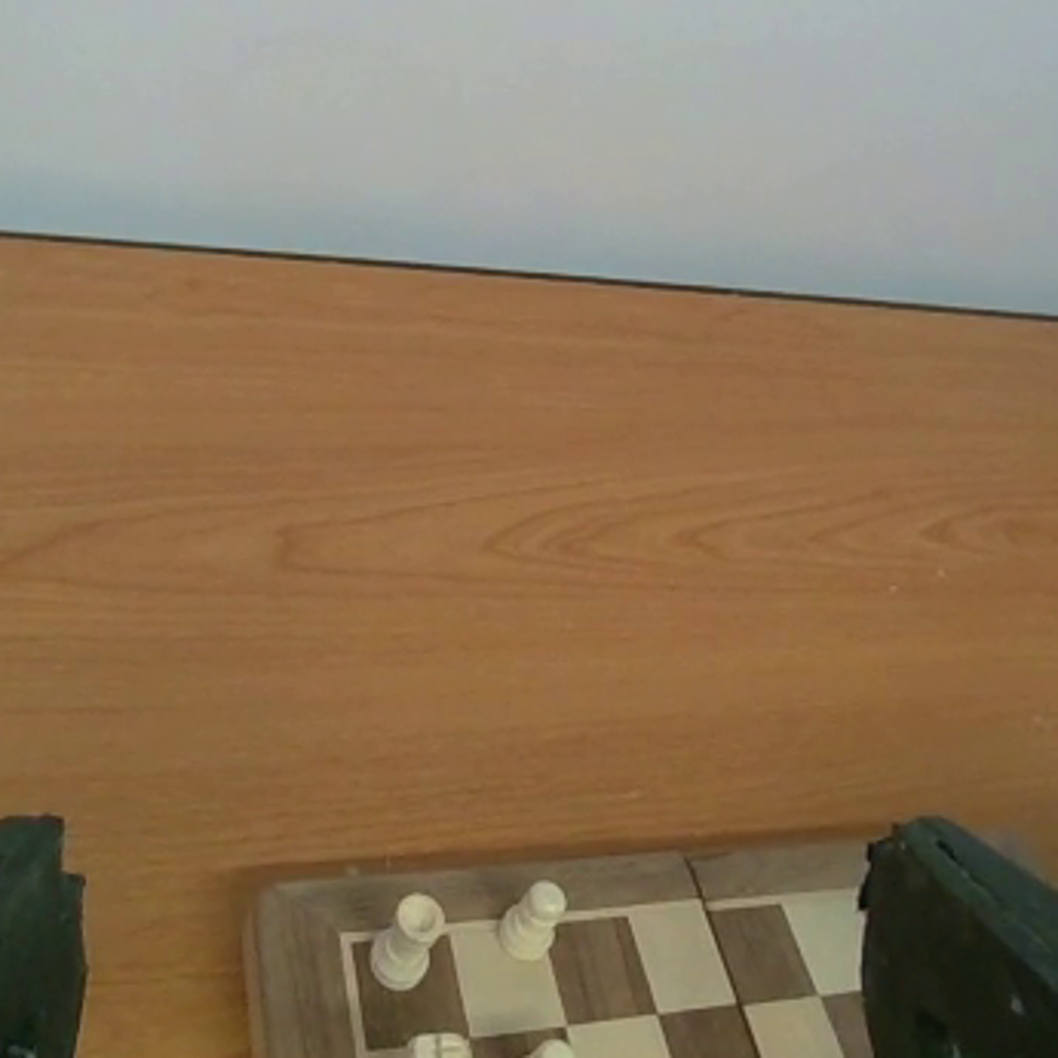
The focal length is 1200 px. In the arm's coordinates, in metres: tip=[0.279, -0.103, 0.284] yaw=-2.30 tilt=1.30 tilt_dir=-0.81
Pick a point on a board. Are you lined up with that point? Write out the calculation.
Board: pixel (697, 979)
Going straight down, the gripper lands: below the image
Gap right in the image: about 0.139 m
Gap up in the image: about 0.125 m
Image right, in the arm's axes = (cos(yaw), sin(yaw)) = (cos(-2.30), sin(-2.30)) = (-0.666, -0.746)
Image up, in the arm's axes = (-sin(yaw), cos(yaw)) = (0.746, -0.666)
Move = gap right * image right + gap up * image up = 0.139 * (-0.666, -0.746) + 0.125 * (0.746, -0.666) = (0.001, -0.187) m
Target = tip + move = (0.279, -0.103) + (0.001, -0.187) = (0.280, -0.290) m
Distance to move = sqrt(0.001^2 + (-0.187)^2) = 0.187 m
Lined up (within 0.02 m)? 0.187 >= 0.02, so no
